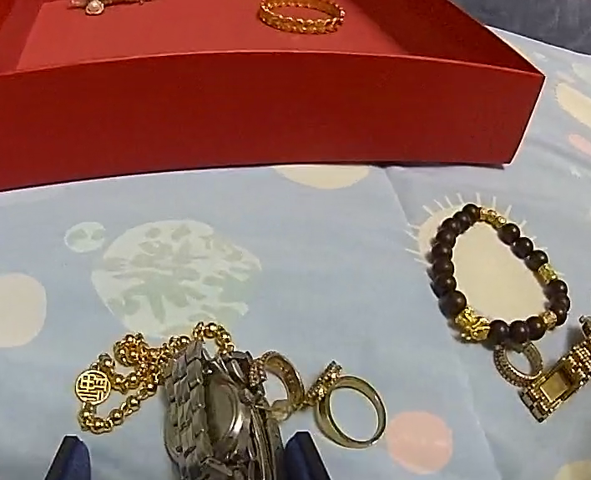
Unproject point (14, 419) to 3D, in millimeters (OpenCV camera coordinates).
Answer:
(-72, 46, 114)

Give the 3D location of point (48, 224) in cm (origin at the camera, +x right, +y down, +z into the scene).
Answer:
(-8.5, -0.7, 16.7)

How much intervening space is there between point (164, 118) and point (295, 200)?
56mm

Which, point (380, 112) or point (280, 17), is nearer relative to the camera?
point (380, 112)

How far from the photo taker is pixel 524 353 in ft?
0.53

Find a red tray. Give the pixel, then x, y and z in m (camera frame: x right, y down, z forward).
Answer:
[238, 121], at (-0.020, -0.044, 0.187)

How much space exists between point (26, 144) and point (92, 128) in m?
0.03

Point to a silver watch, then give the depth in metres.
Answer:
[229, 438], 0.111 metres

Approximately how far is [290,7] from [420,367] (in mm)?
289

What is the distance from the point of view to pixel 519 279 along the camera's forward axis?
18.8cm

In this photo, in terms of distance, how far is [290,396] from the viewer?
13.5 cm

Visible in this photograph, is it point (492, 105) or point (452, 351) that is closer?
point (452, 351)

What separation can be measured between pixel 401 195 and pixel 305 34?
0.520 ft

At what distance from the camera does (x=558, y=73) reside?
38.0 cm

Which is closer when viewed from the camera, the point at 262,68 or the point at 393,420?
the point at 393,420

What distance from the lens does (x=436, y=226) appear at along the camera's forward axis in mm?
200

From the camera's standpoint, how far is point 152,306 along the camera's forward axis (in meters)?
0.15

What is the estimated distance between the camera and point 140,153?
18.4cm

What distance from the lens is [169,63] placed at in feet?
0.53

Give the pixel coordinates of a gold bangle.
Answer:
(302,14)
